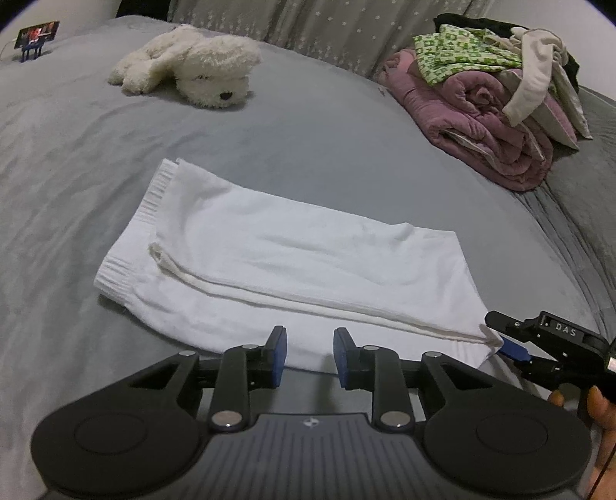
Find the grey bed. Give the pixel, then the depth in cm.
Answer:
[308, 153], 36.4 cm

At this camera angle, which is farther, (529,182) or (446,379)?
(529,182)

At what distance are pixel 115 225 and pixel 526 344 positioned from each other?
1.544ft

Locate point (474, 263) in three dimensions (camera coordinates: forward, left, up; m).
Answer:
(0.356, -0.231, 0.000)

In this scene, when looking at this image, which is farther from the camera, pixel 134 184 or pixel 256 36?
pixel 256 36

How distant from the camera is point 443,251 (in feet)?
1.05

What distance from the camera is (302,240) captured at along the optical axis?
23.6cm

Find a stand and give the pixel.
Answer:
(33, 46)

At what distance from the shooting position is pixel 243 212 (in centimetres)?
22.9

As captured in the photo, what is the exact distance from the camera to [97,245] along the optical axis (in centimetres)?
16.3

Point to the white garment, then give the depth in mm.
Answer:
(292, 261), 218 mm

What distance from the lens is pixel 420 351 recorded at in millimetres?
211

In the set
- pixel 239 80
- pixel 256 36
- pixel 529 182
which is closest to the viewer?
pixel 239 80

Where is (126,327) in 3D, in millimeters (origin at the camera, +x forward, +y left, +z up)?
(141, 110, -38)

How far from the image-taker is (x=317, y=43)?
180.2 centimetres

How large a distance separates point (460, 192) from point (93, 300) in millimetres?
617

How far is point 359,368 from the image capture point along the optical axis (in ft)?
0.32

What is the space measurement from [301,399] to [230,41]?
1.473ft

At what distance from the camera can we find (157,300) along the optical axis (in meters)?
0.15

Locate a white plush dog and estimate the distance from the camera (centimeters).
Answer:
[192, 71], 31.9 centimeters

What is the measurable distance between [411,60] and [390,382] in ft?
6.71
